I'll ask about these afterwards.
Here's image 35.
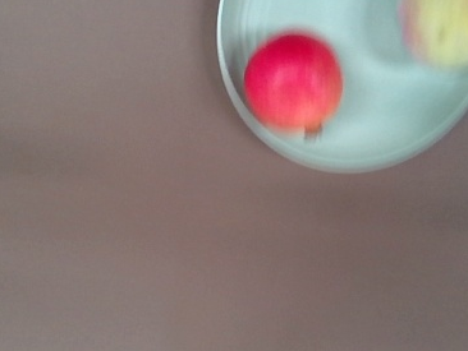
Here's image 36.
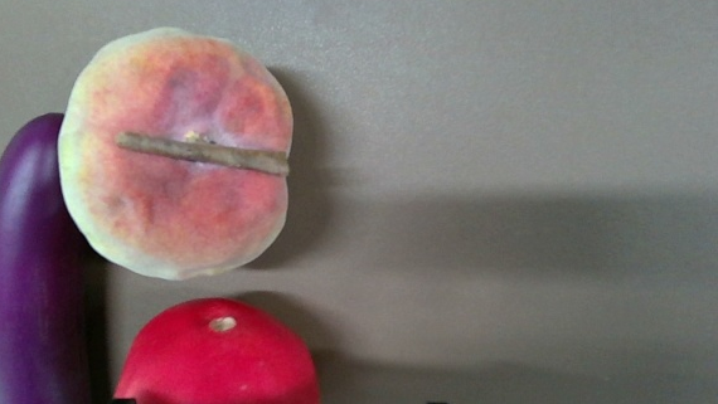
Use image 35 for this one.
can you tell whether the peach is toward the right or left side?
right
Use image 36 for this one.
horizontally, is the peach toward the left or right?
left
